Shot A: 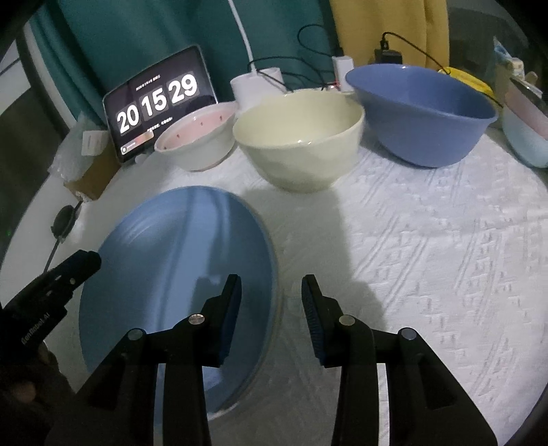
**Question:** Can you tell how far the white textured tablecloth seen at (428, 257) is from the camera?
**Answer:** 12.4 cm

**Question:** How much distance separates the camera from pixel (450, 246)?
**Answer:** 12.1 cm

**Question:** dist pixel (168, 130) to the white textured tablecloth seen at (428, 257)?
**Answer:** 34.9 cm

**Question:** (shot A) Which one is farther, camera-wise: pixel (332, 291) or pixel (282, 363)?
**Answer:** pixel (332, 291)

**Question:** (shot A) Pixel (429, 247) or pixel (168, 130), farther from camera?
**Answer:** pixel (168, 130)

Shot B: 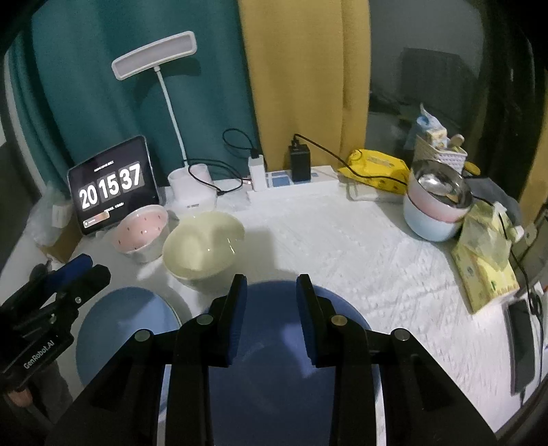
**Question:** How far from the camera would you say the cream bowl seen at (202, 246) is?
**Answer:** 32.1 cm

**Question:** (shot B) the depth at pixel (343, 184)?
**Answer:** 42.5 cm

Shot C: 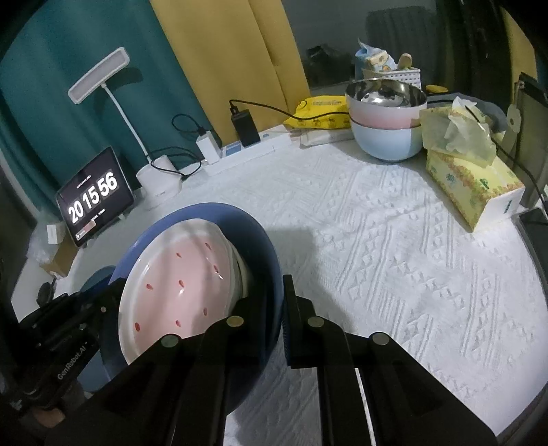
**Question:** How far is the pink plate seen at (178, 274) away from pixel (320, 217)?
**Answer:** 16.7 cm

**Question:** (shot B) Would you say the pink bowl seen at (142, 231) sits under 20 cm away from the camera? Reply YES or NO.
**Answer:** NO

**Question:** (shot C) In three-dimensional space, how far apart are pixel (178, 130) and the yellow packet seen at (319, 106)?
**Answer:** 31.6 cm

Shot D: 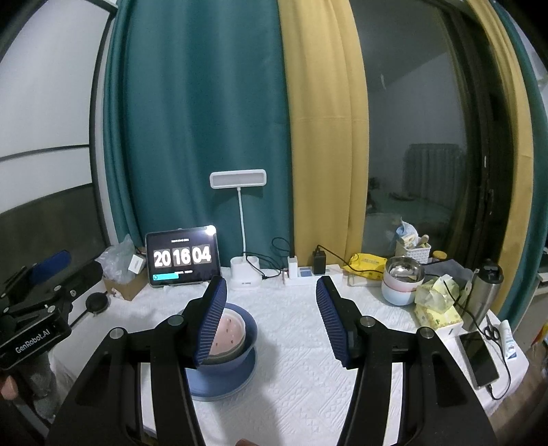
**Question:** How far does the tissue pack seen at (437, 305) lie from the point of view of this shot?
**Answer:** 34.0 cm

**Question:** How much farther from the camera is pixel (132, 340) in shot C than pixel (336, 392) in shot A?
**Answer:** 2.5 cm

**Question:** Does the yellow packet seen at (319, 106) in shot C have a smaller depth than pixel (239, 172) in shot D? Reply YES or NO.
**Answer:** YES

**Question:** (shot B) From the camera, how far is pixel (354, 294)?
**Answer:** 25.2 cm

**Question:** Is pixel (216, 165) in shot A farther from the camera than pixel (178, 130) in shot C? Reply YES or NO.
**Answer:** NO

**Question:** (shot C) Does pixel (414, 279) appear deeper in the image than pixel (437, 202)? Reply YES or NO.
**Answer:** NO

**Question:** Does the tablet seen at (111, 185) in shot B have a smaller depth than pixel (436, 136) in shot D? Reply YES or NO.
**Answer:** YES

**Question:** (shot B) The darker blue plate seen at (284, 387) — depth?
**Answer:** 17.4 cm

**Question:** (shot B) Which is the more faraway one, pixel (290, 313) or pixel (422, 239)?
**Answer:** pixel (422, 239)

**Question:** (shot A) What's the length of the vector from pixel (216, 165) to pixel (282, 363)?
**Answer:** 23.9 cm

